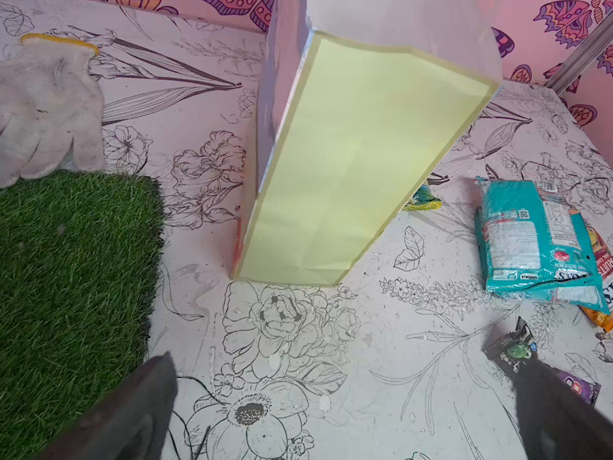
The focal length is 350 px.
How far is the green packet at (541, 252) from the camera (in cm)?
46.0
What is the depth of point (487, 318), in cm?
42.7
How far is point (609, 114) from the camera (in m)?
0.81
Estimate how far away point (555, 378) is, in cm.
8.0
